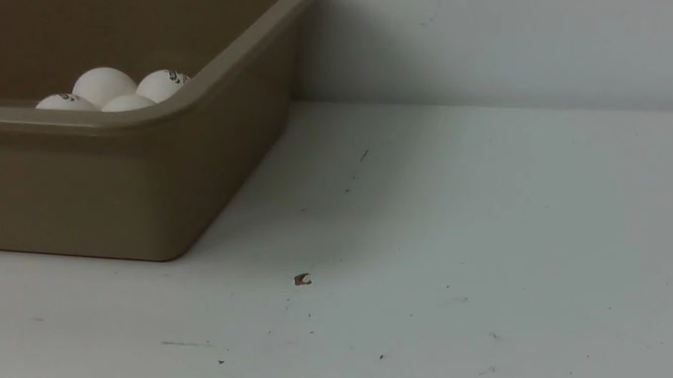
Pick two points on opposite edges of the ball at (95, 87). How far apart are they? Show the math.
Actual size: about 3.0 cm
Opposite edges: (79, 95), (125, 75)
Size in pixels = sqrt((125 - 79)^2 + (95 - 75)^2) = 50 px
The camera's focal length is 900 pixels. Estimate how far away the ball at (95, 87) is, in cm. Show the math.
Depth = focal length * actual size / size in pixels = 900 * 3.0 / 50 = 54.0 cm
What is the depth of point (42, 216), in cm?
42.9
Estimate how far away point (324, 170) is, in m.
0.525
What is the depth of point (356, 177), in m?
0.517
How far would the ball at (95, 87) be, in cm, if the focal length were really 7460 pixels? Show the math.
Depth = focal length * actual size / size in pixels = 7460 * 3.0 / 50 = 447.6 cm
